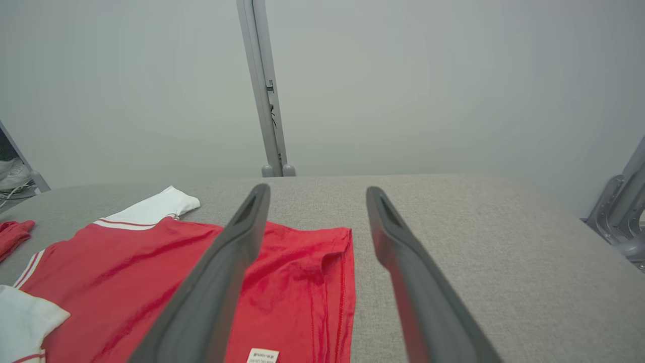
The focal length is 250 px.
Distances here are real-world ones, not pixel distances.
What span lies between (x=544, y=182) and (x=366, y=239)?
755 millimetres

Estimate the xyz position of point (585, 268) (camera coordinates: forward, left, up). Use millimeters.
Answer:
(260, -303, -103)

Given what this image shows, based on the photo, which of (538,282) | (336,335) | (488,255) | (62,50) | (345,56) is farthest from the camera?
(62,50)

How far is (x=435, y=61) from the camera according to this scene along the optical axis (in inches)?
23.32

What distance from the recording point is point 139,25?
61.4 centimetres

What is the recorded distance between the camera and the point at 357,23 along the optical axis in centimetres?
56.9

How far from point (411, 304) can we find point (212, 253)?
0.057m

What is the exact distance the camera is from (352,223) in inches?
13.46

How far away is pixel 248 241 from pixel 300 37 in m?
0.635

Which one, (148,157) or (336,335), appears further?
(148,157)

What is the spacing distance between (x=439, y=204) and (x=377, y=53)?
1.355 ft

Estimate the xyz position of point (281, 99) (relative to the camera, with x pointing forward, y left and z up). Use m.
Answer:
(0.684, 0.105, 0.220)

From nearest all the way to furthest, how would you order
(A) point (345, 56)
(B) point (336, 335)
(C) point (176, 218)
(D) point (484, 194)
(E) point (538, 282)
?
(B) point (336, 335) < (E) point (538, 282) < (C) point (176, 218) < (D) point (484, 194) < (A) point (345, 56)

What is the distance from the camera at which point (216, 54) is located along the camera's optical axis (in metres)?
0.636

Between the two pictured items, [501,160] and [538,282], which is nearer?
[538,282]

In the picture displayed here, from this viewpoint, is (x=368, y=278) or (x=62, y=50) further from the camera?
(x=62, y=50)

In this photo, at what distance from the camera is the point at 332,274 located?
26.6 cm

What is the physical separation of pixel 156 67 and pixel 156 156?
0.297 metres

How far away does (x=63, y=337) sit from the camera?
22.1cm

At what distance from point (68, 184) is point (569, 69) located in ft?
5.514

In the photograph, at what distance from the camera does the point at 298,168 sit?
797 mm

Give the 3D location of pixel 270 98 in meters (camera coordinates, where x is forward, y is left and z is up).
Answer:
(0.690, 0.139, 0.225)

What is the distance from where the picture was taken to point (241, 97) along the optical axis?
27.19 inches
